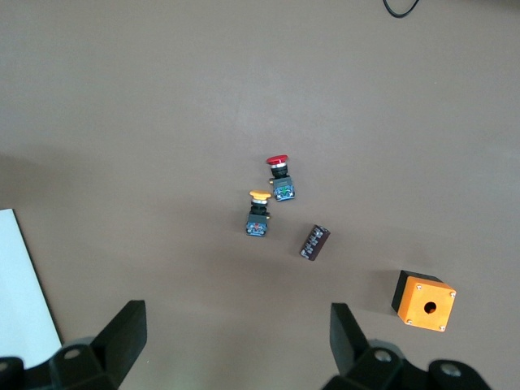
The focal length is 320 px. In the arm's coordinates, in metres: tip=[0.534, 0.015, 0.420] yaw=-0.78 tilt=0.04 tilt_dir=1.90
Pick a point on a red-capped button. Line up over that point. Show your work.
Red-capped button: at (275, 160)
Where the gripper would land: (261, 207)
Offset right in the image ≈ 0.026 m
Offset up in the image ≈ 0.083 m
Image right, in the arm's axes = (cos(yaw), sin(yaw)) = (cos(-0.78), sin(-0.78)) = (0.711, -0.703)
Image up, in the arm's axes = (-sin(yaw), cos(yaw)) = (0.703, 0.711)
Move = offset right × image right + offset up × image up = 0.026 × (0.711, -0.703) + 0.083 × (0.703, 0.711) = (0.077, 0.041) m
Target = tip + move = (0.534, 0.015) + (0.077, 0.041) = (0.611, 0.056) m
Length of the move = √(0.077² + 0.041²) = 0.087 m
Already lined up (within 0.02 m)? 0.087 ≥ 0.02, so no
